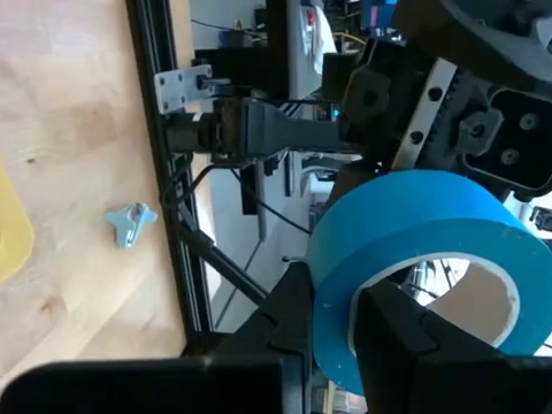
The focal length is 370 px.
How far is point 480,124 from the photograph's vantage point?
16.8 centimetres

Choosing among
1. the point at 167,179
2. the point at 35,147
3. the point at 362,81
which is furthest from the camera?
the point at 167,179

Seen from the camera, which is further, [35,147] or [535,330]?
[35,147]

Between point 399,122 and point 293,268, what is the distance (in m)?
0.107

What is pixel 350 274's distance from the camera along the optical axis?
0.281 feet

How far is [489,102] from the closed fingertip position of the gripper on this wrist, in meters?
0.121

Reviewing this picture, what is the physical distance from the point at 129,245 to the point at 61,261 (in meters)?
0.099

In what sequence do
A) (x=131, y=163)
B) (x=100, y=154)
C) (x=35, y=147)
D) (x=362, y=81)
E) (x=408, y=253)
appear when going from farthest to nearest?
1. (x=131, y=163)
2. (x=100, y=154)
3. (x=35, y=147)
4. (x=362, y=81)
5. (x=408, y=253)

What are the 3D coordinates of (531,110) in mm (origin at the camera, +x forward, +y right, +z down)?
(173, 123, -46)

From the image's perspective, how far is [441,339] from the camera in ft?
0.200

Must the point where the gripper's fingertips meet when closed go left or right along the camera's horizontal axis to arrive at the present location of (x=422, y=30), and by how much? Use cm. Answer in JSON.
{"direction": "right", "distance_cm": 3.9}

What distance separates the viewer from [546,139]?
174 mm

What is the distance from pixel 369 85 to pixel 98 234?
0.324 meters

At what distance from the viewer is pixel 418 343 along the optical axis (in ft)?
0.200

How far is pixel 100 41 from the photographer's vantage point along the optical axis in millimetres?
381

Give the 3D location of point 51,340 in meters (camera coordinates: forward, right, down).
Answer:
(0.337, -0.200, 0.119)

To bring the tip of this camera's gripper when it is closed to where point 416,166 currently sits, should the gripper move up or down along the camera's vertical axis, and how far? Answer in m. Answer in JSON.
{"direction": "up", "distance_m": 0.040}

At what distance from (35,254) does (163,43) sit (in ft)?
0.944

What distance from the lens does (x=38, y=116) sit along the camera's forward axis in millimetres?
314

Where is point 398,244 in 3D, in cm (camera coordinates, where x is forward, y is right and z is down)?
(8.2, 2.7, 0.8)

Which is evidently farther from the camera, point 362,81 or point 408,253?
point 362,81

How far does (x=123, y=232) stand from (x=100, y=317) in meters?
0.094

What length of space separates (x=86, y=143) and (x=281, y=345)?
36.9cm

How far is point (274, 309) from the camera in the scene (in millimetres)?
75

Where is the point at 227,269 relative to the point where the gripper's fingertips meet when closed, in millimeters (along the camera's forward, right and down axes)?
(408, -82, 66)

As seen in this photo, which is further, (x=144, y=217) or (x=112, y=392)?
(x=144, y=217)

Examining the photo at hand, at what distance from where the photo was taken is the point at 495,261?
0.275 feet
